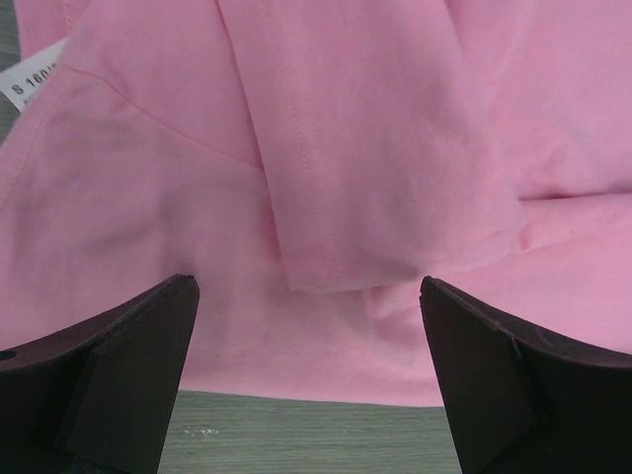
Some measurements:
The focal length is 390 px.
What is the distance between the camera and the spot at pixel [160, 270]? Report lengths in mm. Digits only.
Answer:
156
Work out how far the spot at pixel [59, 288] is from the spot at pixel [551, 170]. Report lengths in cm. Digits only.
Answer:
22.2
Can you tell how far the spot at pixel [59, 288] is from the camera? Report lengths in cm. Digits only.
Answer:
14.9
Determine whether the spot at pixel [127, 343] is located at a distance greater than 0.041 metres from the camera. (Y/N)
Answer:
Y
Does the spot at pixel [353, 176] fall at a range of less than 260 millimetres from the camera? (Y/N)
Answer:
Y
